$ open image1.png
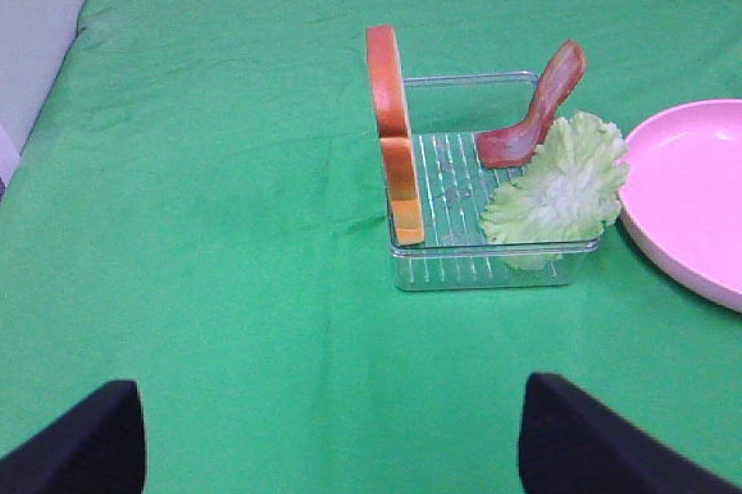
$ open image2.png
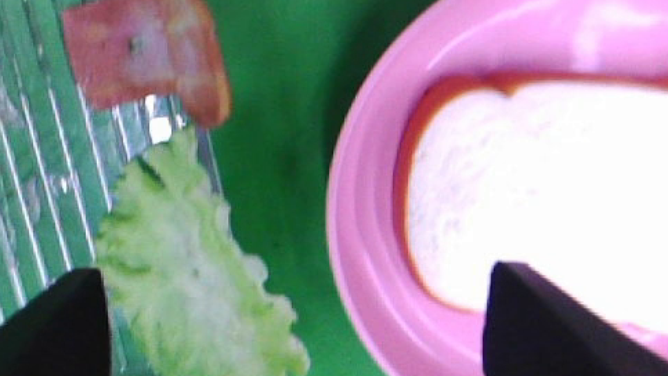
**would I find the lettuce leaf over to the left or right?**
left

